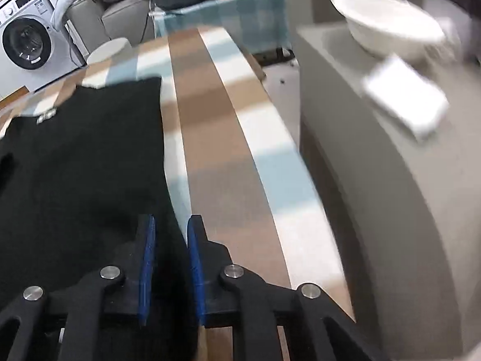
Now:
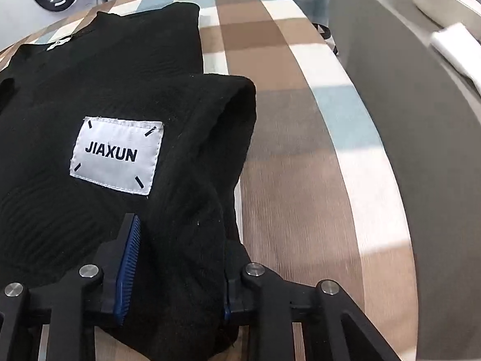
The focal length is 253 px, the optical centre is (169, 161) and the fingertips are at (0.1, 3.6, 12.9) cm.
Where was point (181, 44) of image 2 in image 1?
[147, 120]
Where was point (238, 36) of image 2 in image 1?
[193, 109]
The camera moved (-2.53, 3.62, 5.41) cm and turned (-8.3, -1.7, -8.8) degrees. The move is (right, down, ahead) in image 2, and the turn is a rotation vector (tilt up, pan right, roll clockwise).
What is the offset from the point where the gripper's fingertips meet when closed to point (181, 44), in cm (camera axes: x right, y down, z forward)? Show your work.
In image 1: (147, 120)
Lens distortion: too large to triangulate
Estimated depth ≈ 24.6 cm
Right of the camera ≈ 1.2 cm
Down from the camera ≈ -12.3 cm
Offset = (right, down, depth) - fingertips = (1.2, -12.3, 24.6) - (0.1, 3.6, 12.9) = (1.1, -15.9, 11.7) cm
Between the fingers? no
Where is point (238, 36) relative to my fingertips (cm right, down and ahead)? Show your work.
In image 1: (193, 109)
Lens distortion: too large to triangulate
Estimated depth ≈ 25.7 cm
Right of the camera ≈ 8.0 cm
Down from the camera ≈ -14.4 cm
Offset = (right, down, depth) - fingertips = (8.0, -14.4, 25.7) - (0.1, 3.6, 12.9) = (7.9, -18.0, 12.8) cm
Between the fingers? no
